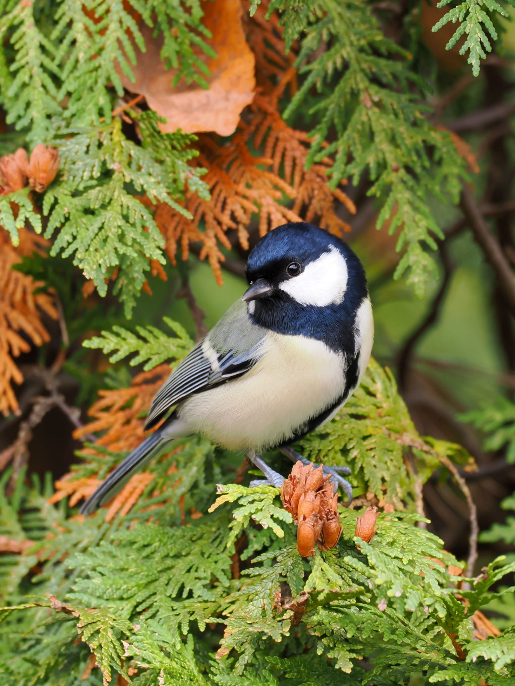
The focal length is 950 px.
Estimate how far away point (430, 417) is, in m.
0.47
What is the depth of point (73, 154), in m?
0.33
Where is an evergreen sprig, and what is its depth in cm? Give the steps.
Position in the image: (113, 204)
Opposite edges: (98, 291), (149, 115)
Apparent size = sqrt((149 - 98)**2 + (291 - 115)**2) = 183 px
True size ~ 6.3 cm
Depth = focal length * true size / apparent size = 950 * 6.3 / 183 = 32.7 cm
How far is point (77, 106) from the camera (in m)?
0.34
